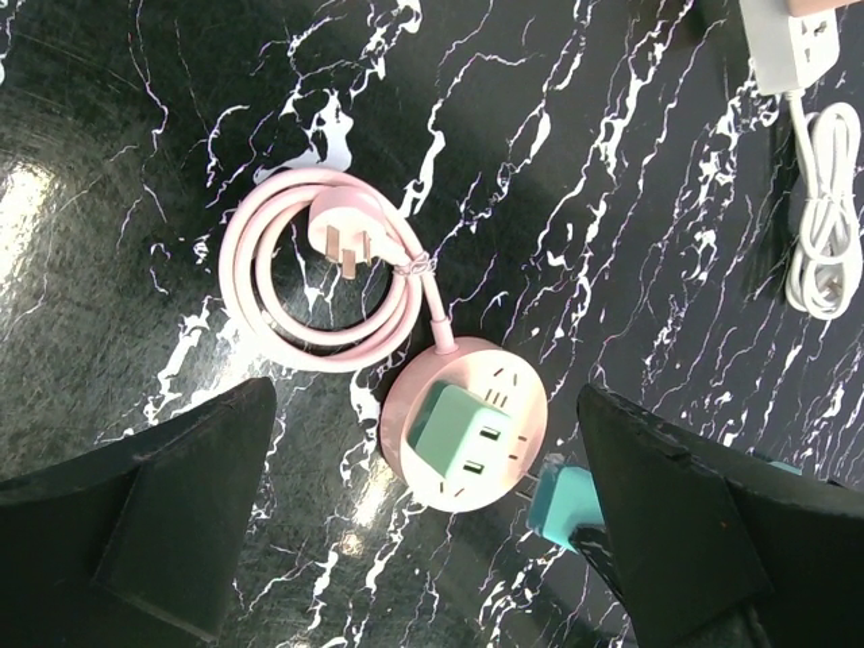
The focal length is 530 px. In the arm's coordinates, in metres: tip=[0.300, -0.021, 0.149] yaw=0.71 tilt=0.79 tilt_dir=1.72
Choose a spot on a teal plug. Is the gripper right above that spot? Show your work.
Teal plug: at (461, 435)
Spot straight below the gripper: (299, 312)
Offset right in the picture ≈ 0.065 m
Offset up in the picture ≈ -0.057 m
Picture right, in the arm's axes = (cos(yaw), sin(yaw)) = (cos(0.71), sin(0.71)) = (0.758, 0.652)
Picture up, in the arm's axes = (-sin(yaw), cos(yaw)) = (-0.652, 0.758)
Move = offset right × picture right + offset up × picture up = 0.065 × (0.758, 0.652) + (-0.057) × (-0.652, 0.758) = (0.086, -0.001) m
Target = tip + move = (0.300, -0.021) + (0.086, -0.001) = (0.386, -0.022) m
Length of the move = √(0.086² + (-0.001)²) = 0.086 m
Lined up (within 0.02 m)? 0.086 ≥ 0.02, so no
